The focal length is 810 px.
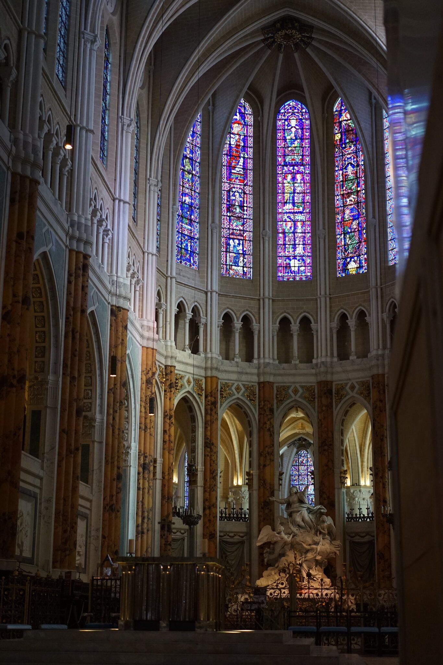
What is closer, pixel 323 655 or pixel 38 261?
pixel 323 655

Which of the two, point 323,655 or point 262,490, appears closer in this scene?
point 323,655

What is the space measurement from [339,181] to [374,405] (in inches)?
344

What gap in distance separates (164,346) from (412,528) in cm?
2437

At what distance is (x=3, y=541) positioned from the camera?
12.9m

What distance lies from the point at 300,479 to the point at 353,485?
355cm

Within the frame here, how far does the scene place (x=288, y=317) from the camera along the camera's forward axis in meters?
29.2

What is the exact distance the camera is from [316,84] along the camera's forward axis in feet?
99.0

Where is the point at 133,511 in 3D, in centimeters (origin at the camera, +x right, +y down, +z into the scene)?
(-248, 505, 2291)

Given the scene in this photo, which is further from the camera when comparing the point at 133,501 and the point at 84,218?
the point at 133,501

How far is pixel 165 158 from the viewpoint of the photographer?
28.3 m

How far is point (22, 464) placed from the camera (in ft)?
49.0

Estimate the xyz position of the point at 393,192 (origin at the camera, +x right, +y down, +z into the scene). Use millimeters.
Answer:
(579, -472, 2730)

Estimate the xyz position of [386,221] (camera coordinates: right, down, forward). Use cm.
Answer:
(577, -388, 2834)

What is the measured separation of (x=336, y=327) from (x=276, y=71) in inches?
381

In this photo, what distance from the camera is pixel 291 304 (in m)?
29.3

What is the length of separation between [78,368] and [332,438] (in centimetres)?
1223

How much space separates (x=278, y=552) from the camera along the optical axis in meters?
24.1

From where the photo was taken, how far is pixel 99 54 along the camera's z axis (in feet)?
68.7

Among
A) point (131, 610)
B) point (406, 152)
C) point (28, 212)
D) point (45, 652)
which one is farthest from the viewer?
point (28, 212)

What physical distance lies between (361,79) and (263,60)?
376 cm

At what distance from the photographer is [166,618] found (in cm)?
1126

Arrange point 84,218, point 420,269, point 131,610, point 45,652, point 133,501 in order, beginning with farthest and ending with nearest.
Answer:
point 133,501
point 84,218
point 131,610
point 45,652
point 420,269
